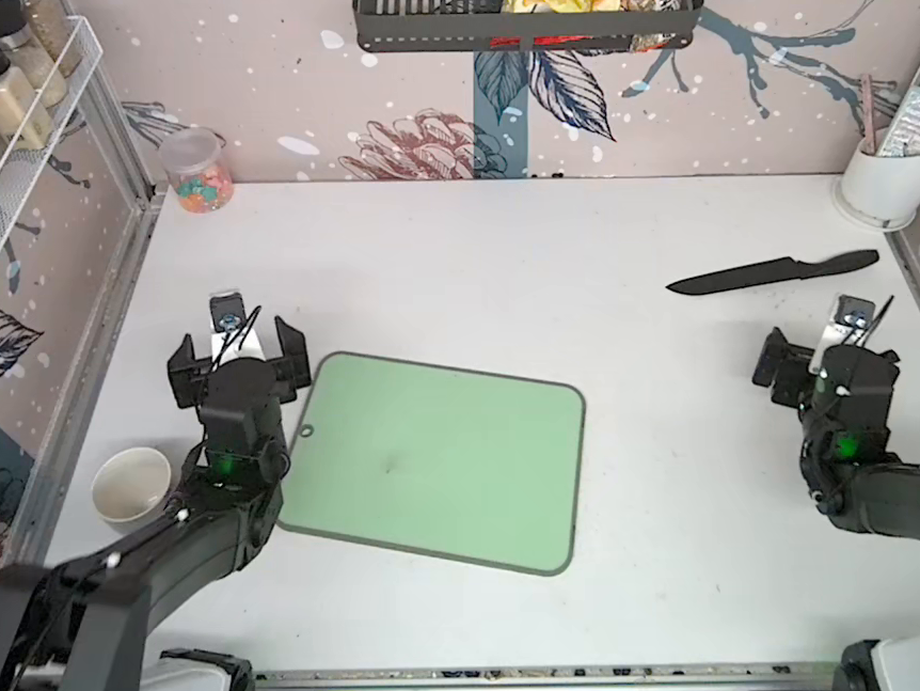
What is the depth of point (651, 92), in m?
1.172
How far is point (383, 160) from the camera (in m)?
1.253
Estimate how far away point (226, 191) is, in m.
1.215
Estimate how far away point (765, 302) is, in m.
1.081
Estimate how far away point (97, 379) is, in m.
1.028
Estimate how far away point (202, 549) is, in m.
0.583
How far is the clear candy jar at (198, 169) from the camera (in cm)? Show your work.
Edges: (189, 125), (206, 213)
Actual size: about 13.5 cm
Size in pixels = sqrt((206 - 189)^2 + (213 - 125)^2) = 90 px
Focal length: about 780 px
Depth = focal length * actual size / size in pixels = 780 * 13.5 / 90 = 117.0 cm
